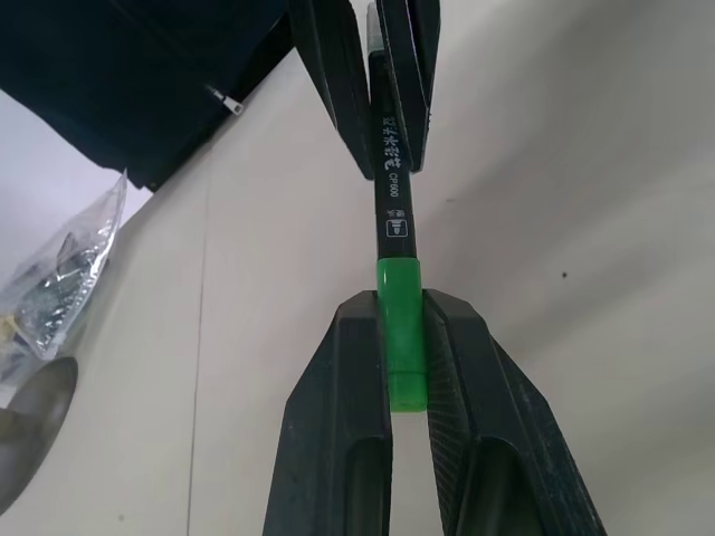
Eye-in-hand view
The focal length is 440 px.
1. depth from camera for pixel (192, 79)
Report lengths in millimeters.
542 mm
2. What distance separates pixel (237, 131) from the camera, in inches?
22.3 in
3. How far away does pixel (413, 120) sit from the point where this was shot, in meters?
0.118 m
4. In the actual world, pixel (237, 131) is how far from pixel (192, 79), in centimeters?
7.9 cm
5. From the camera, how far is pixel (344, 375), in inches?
2.6 in
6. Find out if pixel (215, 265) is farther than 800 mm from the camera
Nope
